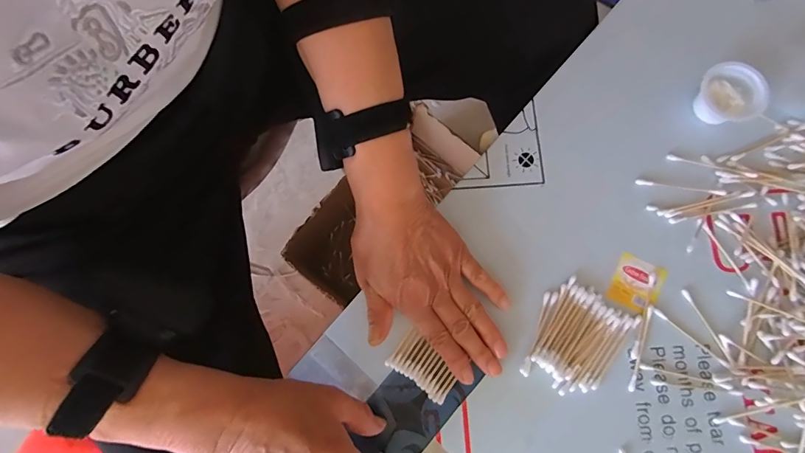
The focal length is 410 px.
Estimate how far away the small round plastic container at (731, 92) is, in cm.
36.3
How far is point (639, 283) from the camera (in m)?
0.353
